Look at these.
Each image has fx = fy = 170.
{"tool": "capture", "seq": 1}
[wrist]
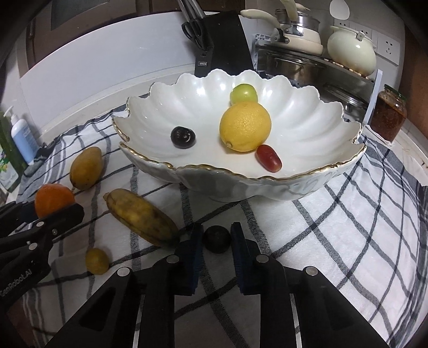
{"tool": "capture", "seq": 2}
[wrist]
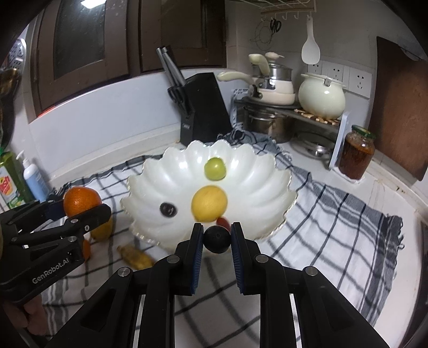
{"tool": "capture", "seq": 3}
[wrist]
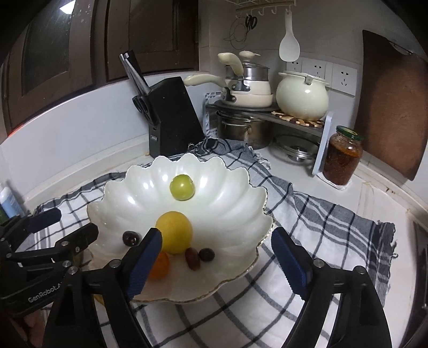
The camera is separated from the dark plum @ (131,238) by 8.6 inches.
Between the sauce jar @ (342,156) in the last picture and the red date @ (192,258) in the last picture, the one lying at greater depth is the sauce jar.
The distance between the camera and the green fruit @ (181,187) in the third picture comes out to 11.5 inches.
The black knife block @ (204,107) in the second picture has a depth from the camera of 17.4 inches.
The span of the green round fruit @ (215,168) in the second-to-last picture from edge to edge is 1.8 inches.
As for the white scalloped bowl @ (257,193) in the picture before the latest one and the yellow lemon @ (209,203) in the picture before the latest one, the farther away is the white scalloped bowl.
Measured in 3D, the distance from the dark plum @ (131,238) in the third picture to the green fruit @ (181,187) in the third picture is 5.0 inches.
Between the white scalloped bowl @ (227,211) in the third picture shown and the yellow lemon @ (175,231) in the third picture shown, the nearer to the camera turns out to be the yellow lemon.
